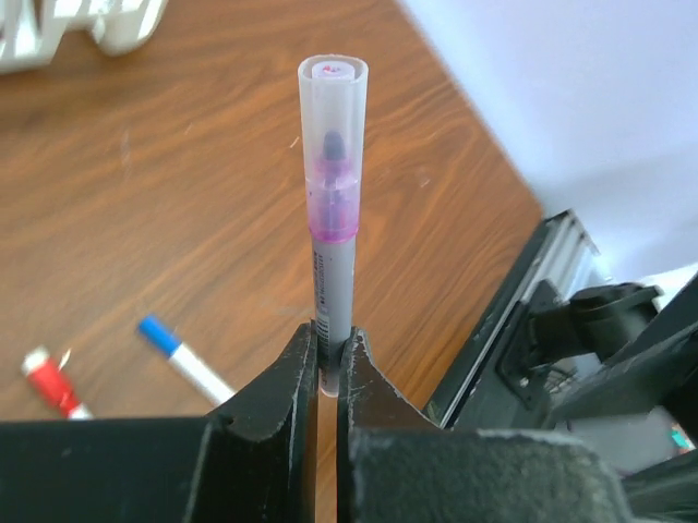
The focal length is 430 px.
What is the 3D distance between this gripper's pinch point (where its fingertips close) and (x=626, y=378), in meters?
0.133

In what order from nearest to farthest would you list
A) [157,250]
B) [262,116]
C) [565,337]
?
[157,250] → [262,116] → [565,337]

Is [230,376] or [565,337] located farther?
[565,337]

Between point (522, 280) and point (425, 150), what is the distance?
225 mm

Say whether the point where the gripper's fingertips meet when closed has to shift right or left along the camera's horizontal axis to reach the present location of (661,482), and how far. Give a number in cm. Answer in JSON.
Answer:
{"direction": "right", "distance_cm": 12.5}

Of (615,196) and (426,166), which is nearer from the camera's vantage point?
(426,166)

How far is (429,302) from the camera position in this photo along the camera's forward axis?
1.533 feet

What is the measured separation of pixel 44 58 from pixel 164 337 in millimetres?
215

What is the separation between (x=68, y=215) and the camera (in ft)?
0.945

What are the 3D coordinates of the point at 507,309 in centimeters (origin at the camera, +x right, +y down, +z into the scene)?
(19.6, 5.8, 54.9)

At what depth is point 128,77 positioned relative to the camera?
0.348 metres

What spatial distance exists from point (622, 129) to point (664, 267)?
0.802ft

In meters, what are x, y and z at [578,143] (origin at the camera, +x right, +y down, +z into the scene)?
(0.358, -0.196, 0.678)

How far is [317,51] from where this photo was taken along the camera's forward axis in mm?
502

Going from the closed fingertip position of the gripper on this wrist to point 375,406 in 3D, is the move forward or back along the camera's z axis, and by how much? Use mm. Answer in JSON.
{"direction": "back", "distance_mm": 67}

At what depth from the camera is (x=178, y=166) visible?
0.348 meters

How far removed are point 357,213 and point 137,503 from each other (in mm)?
75

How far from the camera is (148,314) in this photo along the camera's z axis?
0.297 metres

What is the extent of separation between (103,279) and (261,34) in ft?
1.041

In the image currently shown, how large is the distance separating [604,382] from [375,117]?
420 millimetres

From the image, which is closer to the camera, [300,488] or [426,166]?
[300,488]

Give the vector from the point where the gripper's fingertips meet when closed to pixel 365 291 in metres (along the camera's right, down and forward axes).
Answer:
(0.018, 0.002, 0.271)

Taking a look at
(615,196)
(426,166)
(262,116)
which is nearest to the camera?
(262,116)

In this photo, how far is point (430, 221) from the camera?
51.5cm

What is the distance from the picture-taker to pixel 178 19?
39.8cm

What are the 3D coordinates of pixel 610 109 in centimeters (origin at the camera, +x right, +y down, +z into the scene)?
(38.0, -23.3, 63.0)

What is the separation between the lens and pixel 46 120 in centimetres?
30.0
